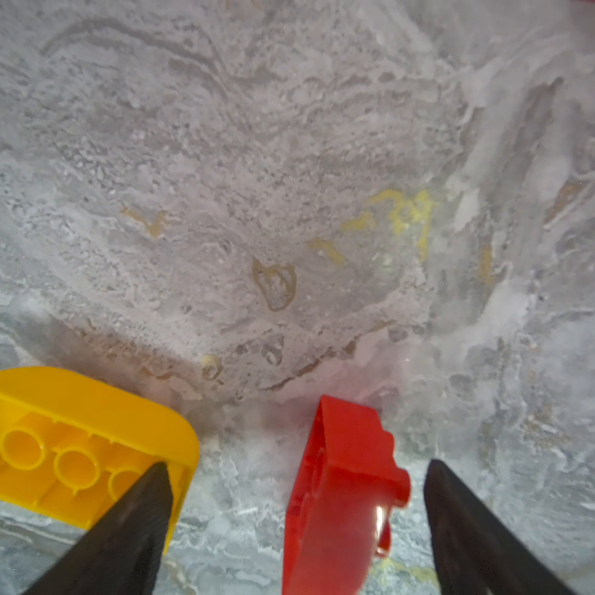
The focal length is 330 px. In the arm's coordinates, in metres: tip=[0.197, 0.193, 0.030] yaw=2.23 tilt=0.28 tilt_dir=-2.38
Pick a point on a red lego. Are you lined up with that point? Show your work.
Red lego: at (349, 486)
Where the gripper would land: (296, 434)
Offset right in the picture ≈ 0.014 m
Offset up in the picture ≈ 0.007 m (measured in the arm's xy plane; from this camera angle, the point appears below the landing spot)
Picture right, in the arm's axes = (cos(yaw), sin(yaw)) = (cos(2.23), sin(2.23)) = (-0.612, 0.790)
Picture up, in the arm's axes = (-sin(yaw), cos(yaw)) = (-0.790, -0.612)
Move = offset right × picture right + offset up × picture up = 0.014 × (-0.612, 0.790) + 0.007 × (-0.790, -0.612) = (-0.014, 0.007) m
Goal = tip + move = (0.197, 0.193) + (-0.014, 0.007) = (0.183, 0.200) m
Distance to move = √((-0.014)² + 0.007²) = 0.016 m
Lined up (within 0.02 m)? 0.016 < 0.02, so yes
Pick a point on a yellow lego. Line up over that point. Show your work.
Yellow lego: at (62, 439)
Where the gripper would land: (296, 434)
Offset right in the picture ≈ -0.067 m
Offset up in the picture ≈ 0.009 m
Picture right, in the arm's axes = (cos(yaw), sin(yaw)) = (cos(2.23), sin(2.23)) = (-0.612, 0.790)
Picture up, in the arm's axes = (-sin(yaw), cos(yaw)) = (-0.790, -0.612)
Move = offset right × picture right + offset up × picture up = -0.067 × (-0.612, 0.790) + 0.009 × (-0.790, -0.612) = (0.034, -0.058) m
Goal = tip + move = (0.197, 0.193) + (0.034, -0.058) = (0.231, 0.135) m
Distance to move = √(0.034² + (-0.058)²) = 0.067 m
Already lined up (within 0.02 m)? 0.067 ≥ 0.02, so no
